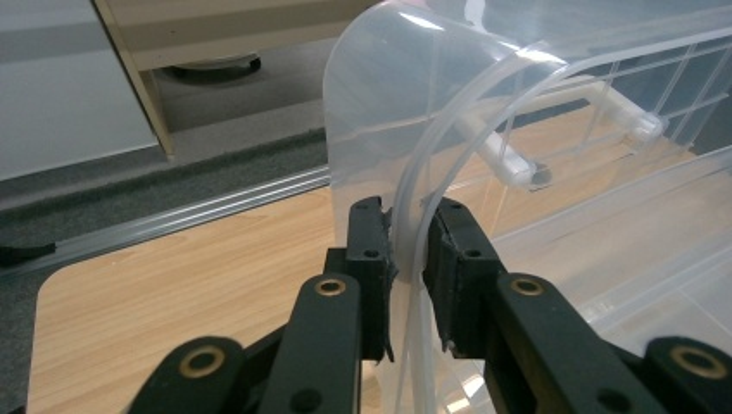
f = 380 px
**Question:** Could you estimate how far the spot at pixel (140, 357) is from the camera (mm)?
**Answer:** approximately 306 millimeters

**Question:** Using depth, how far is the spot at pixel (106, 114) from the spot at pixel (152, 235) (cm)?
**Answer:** approximately 40.0 centimeters

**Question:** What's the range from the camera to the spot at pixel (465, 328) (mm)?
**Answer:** approximately 80 millimeters

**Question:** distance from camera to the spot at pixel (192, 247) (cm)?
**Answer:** approximately 38.1 centimeters

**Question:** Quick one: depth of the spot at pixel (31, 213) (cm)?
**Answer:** approximately 113.9 centimeters

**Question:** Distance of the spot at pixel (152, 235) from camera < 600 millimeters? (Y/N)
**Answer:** N

